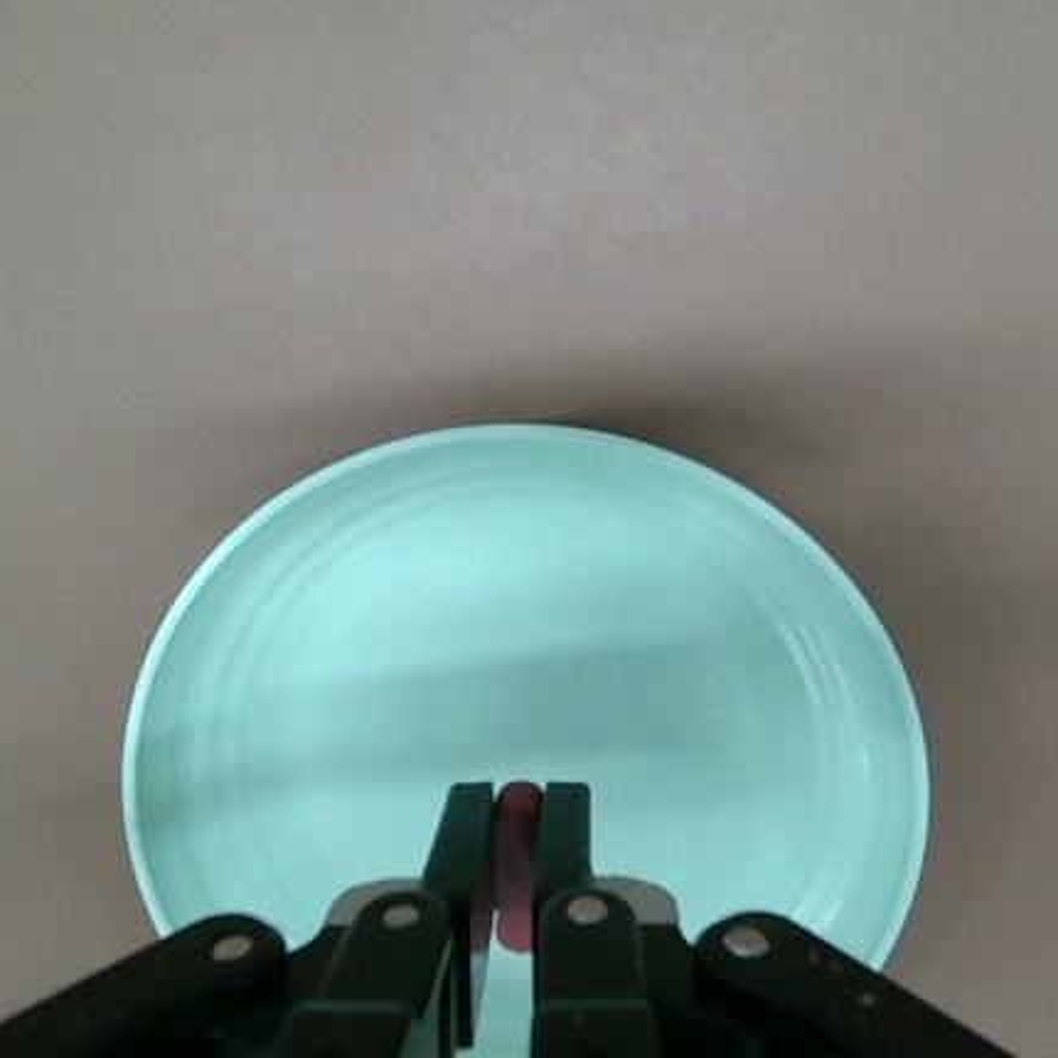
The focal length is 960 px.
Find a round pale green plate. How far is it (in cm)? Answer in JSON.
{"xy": [500, 604], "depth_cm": 24.1}
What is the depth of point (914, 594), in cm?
24.9
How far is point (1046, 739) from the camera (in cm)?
25.8
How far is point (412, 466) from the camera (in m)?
0.221
